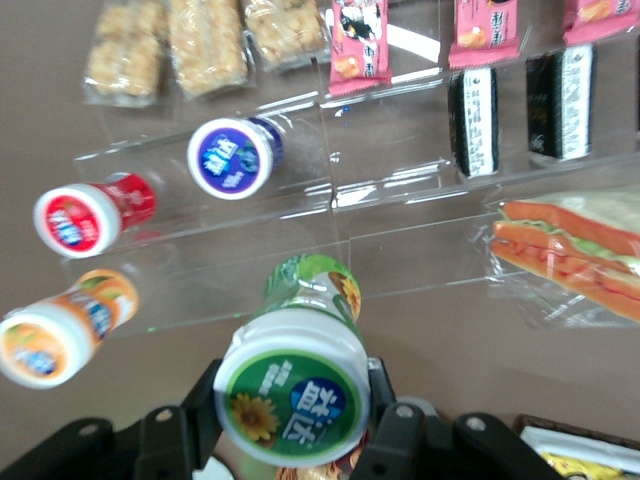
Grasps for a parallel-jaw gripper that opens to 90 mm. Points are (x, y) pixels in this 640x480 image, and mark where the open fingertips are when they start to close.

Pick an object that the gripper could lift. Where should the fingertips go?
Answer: [[220, 105], [259, 203]]

